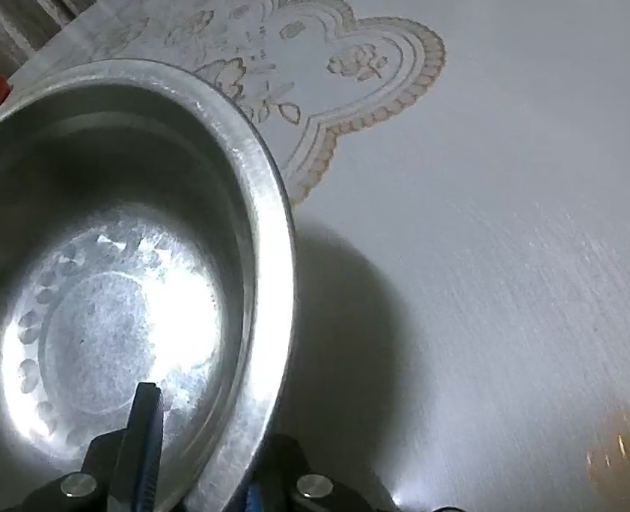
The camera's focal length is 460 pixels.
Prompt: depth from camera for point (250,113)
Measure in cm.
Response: 29.0cm

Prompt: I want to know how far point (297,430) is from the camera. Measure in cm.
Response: 16.8cm

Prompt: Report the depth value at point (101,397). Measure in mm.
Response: 153mm

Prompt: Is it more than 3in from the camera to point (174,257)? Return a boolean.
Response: true

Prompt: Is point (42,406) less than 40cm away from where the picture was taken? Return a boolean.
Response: true

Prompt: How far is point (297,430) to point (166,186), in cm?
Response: 10.5cm

